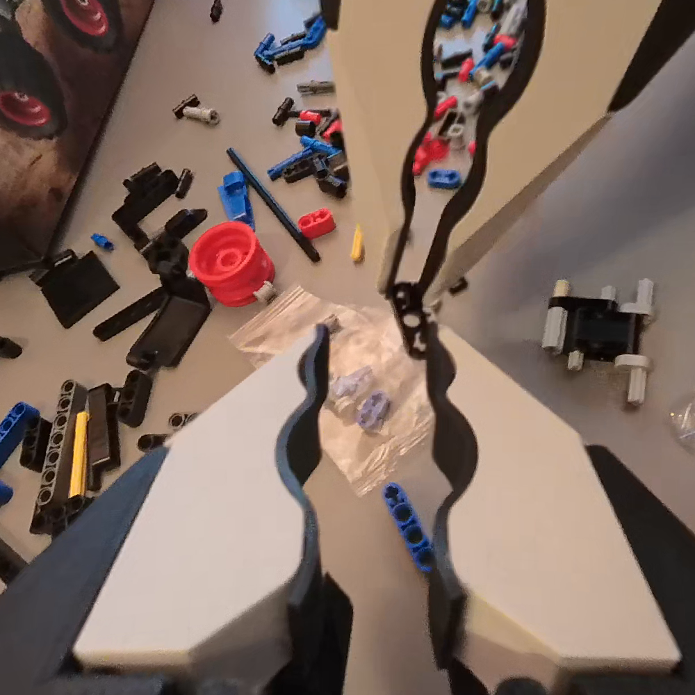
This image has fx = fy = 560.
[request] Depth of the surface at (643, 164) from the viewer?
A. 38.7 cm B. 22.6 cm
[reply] B
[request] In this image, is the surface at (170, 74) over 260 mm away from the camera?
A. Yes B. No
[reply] A
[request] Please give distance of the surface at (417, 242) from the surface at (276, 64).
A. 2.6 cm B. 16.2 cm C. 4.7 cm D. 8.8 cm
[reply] B
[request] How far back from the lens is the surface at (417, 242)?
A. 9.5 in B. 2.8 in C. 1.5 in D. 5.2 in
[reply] A
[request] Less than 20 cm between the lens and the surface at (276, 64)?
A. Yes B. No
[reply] B
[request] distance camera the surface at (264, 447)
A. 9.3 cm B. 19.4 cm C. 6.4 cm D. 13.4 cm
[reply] A
